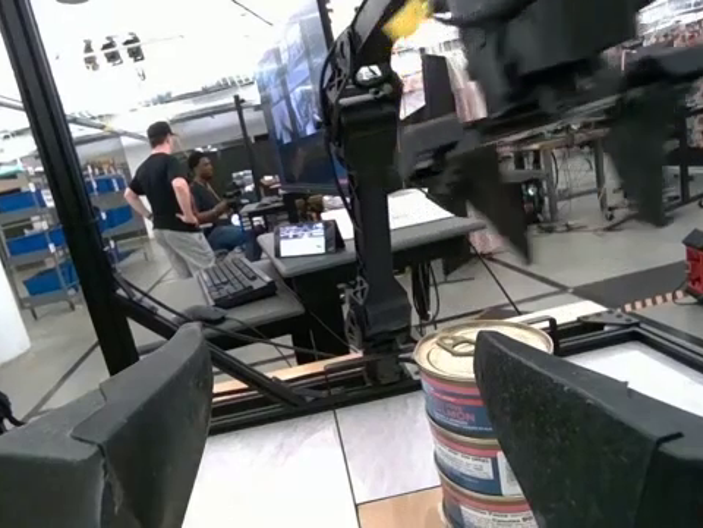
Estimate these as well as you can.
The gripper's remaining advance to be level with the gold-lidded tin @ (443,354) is 17.5 centimeters.
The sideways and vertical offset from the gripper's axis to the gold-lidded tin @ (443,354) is 8.0 centimeters right and 10.7 centimeters down.
